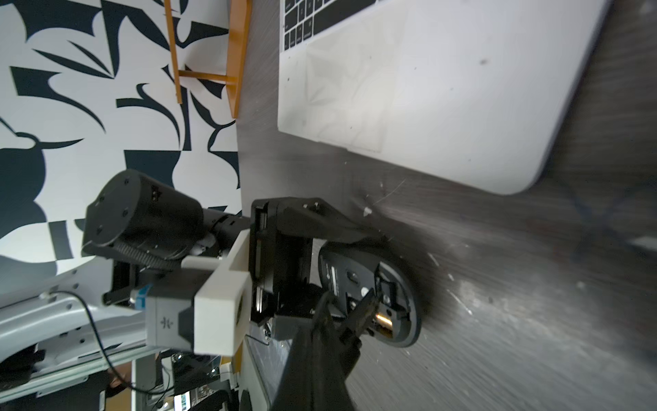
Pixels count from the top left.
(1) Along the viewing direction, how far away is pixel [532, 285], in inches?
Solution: approx. 4.0 inches
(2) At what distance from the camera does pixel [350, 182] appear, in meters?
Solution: approx. 0.209 meters
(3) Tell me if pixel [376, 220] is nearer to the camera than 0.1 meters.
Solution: no
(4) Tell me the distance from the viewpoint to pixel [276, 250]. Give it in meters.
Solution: approx. 0.178 meters
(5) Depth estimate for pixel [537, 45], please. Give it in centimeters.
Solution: approx. 8.8 centimeters
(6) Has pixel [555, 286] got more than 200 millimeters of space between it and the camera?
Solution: no
